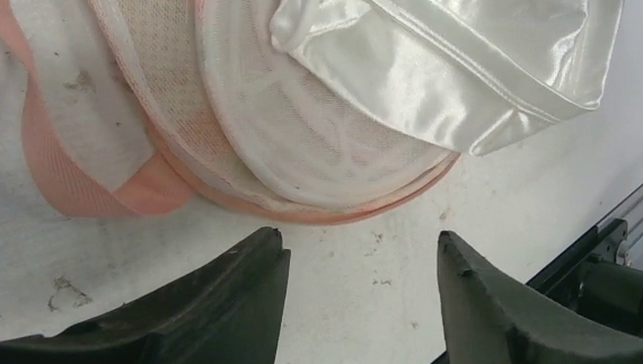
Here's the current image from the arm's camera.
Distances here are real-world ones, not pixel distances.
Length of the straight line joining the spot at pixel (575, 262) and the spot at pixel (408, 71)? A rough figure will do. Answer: 312 millimetres.
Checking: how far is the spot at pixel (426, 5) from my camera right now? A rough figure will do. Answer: 197 millimetres.
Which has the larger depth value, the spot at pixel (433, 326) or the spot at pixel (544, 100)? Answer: The spot at pixel (433, 326).
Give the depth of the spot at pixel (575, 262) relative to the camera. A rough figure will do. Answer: 422 millimetres.
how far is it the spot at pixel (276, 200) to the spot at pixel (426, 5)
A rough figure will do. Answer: 105 millimetres.
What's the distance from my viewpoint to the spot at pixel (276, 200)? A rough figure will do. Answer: 220 millimetres.
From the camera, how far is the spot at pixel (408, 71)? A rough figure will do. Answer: 209 millimetres.
